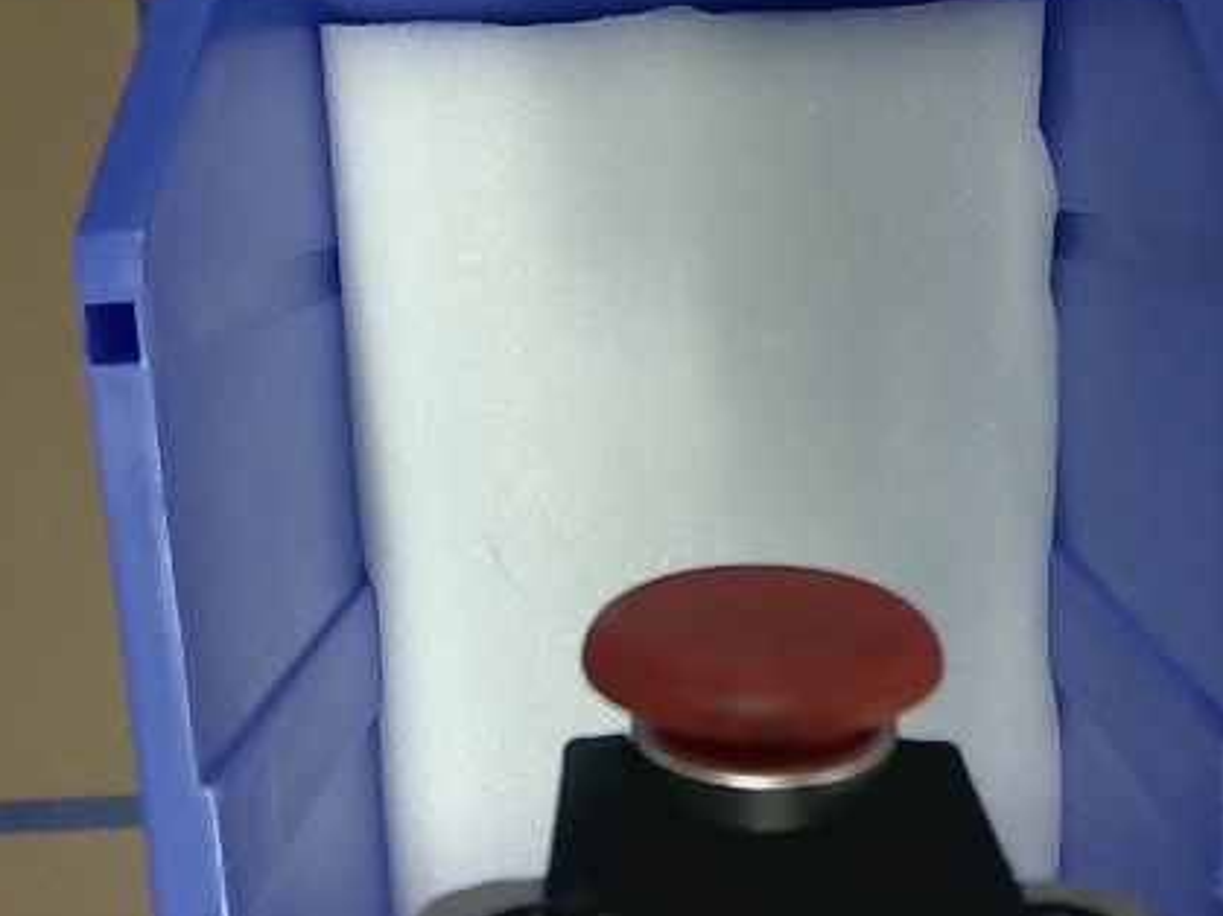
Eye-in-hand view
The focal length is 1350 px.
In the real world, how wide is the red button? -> approx. 0.039 meters
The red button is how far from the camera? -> approx. 0.142 meters
